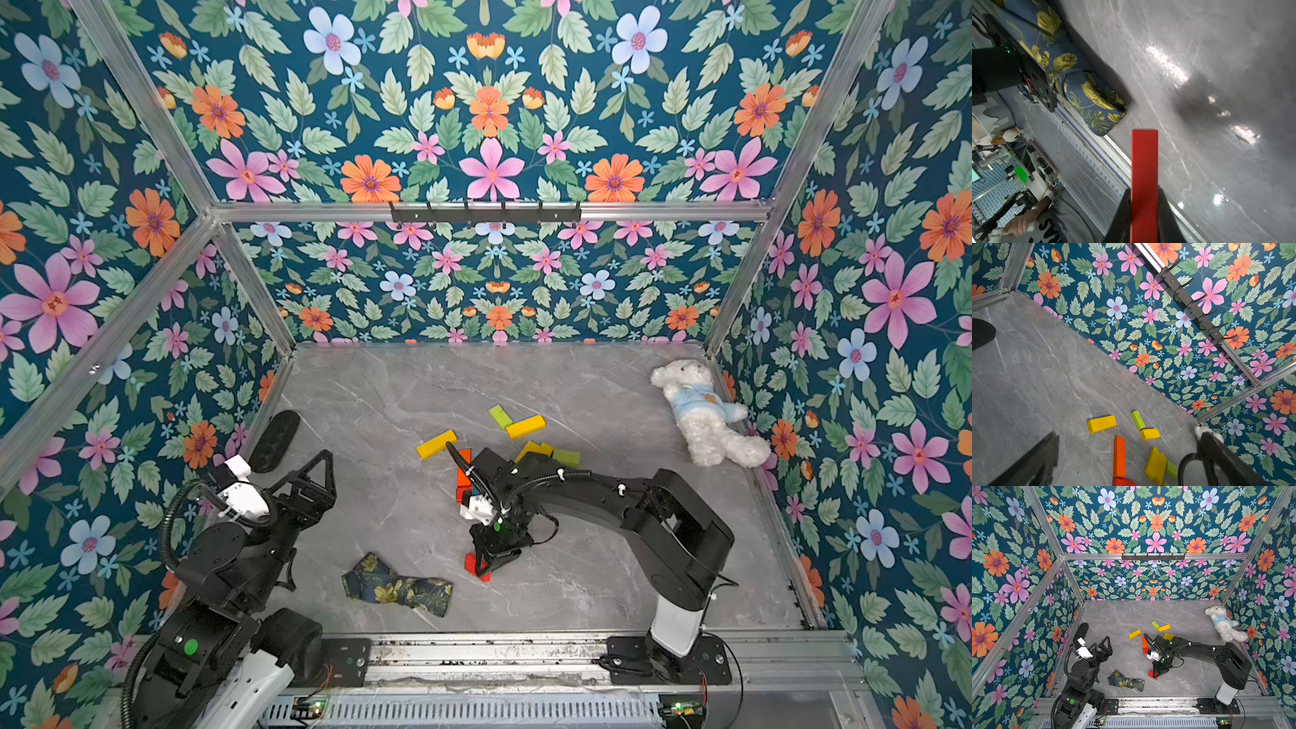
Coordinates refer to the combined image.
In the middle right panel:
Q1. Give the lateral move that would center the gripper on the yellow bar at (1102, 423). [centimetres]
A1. 8.5 centimetres to the left or so.

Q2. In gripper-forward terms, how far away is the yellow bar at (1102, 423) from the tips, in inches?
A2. Around 8.8 inches to go.

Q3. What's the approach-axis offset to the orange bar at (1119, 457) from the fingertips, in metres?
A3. Around 0.167 metres forward.

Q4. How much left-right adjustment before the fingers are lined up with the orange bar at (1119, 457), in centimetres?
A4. I'd say 3.2 centimetres to the left.

